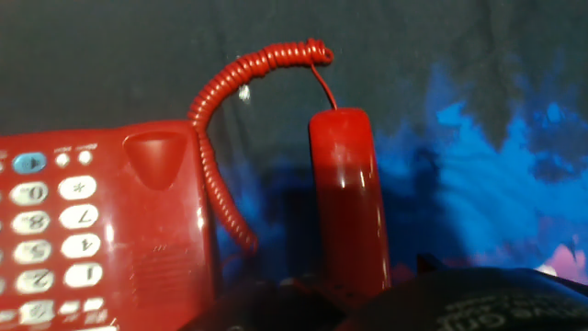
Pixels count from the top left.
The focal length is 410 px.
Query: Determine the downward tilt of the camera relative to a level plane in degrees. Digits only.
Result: 83
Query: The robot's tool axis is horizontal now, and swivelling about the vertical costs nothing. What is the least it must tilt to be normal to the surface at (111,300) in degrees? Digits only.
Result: 81
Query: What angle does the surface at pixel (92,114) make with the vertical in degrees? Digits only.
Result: 90
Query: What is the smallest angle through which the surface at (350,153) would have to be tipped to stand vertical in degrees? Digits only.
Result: 82
